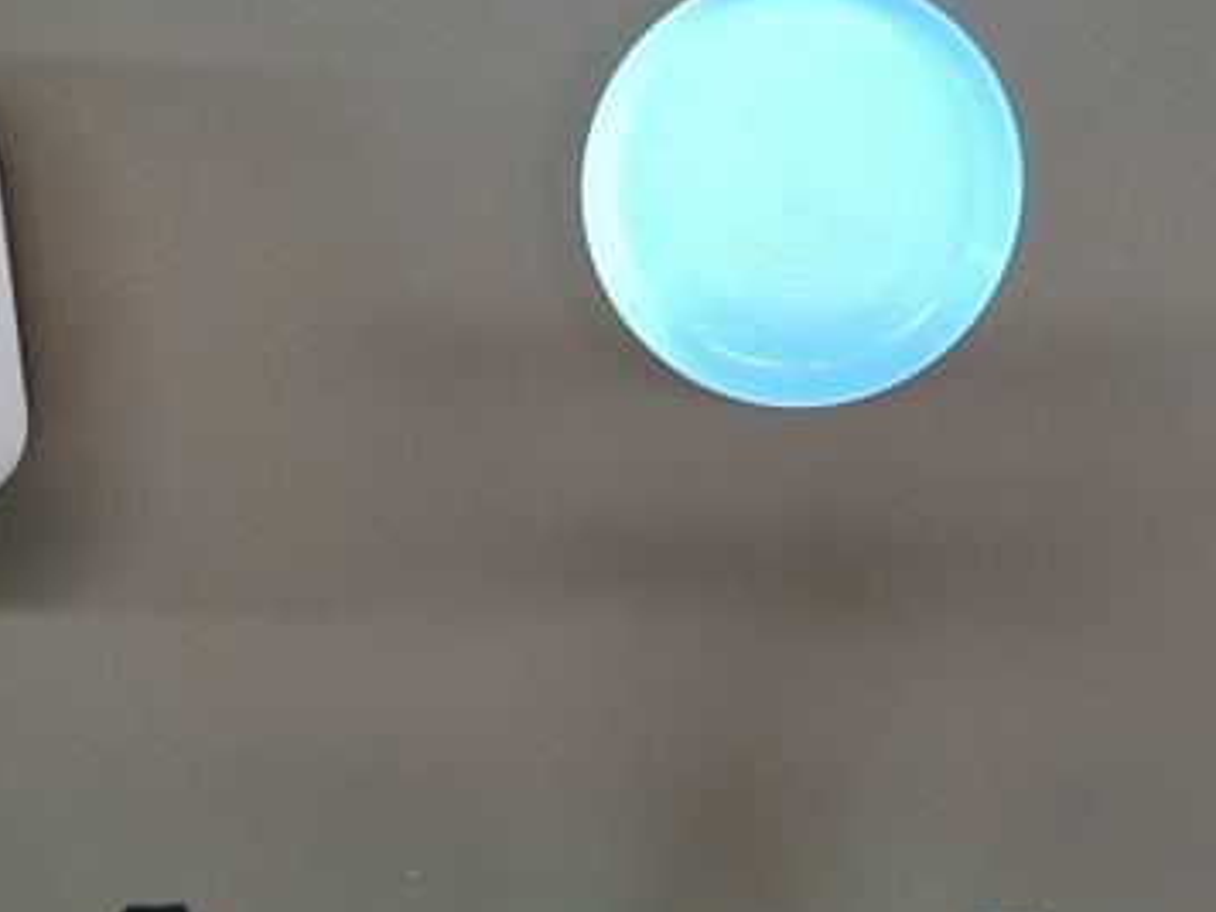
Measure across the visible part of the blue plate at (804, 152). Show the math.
Real size ≈ 18.5 cm
Edge pixels: (582, 186), (1019, 186)
Size in pixels = 1019 − 582 = 437 px
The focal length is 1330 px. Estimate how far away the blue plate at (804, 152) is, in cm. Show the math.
Depth = focal length × real size ÷ size in pixels = 1330 × 18.5 ÷ 437 = 56.3 cm
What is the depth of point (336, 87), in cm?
56.9
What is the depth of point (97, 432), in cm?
62.3
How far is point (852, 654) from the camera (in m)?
0.643
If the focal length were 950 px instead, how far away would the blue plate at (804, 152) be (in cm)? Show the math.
Depth = focal length × real size ÷ size in pixels = 950 × 18.5 ÷ 437 = 40.2 cm
